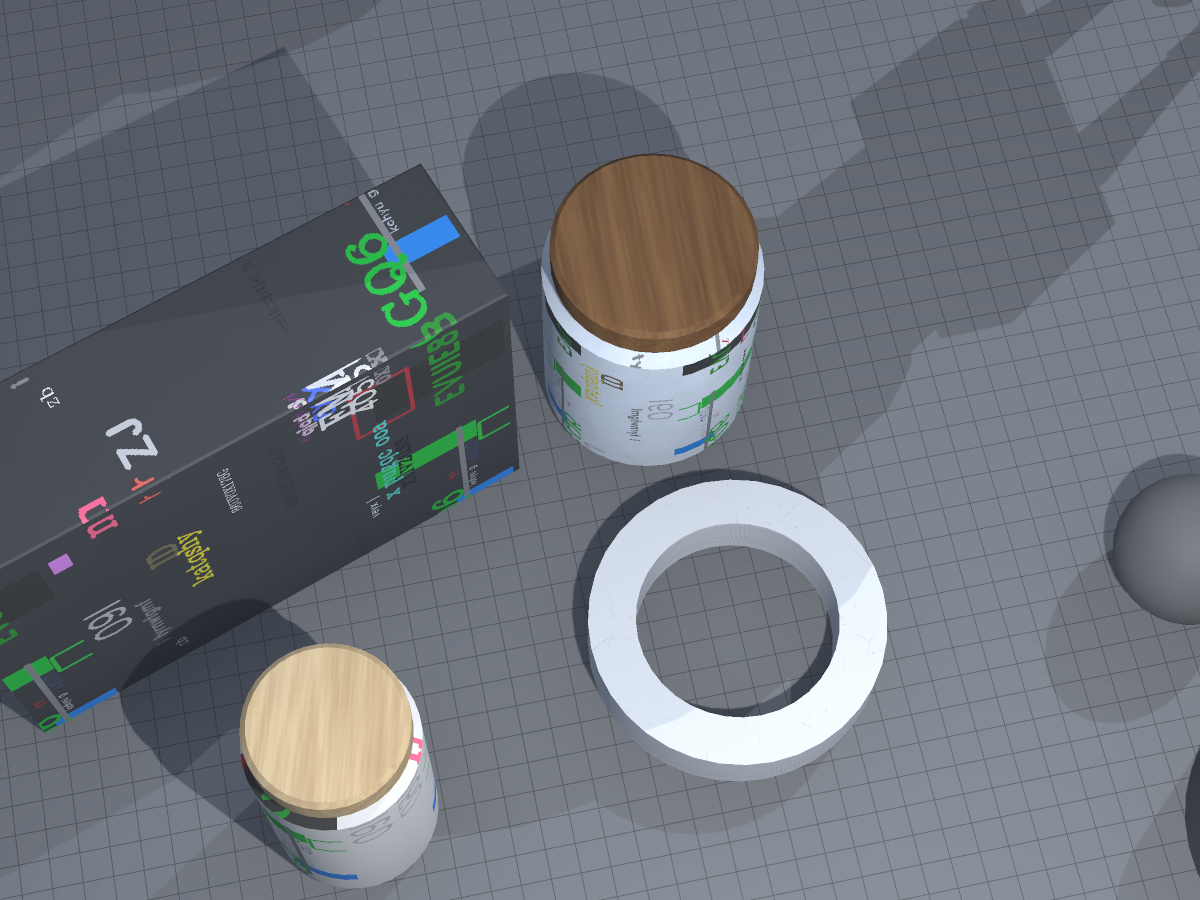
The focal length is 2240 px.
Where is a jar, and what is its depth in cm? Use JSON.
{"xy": [650, 308], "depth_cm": 78.2}
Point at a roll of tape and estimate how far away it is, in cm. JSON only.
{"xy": [776, 534], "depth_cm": 85.1}
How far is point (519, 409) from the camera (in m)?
0.894
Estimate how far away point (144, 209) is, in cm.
92.7
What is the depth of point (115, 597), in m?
0.771
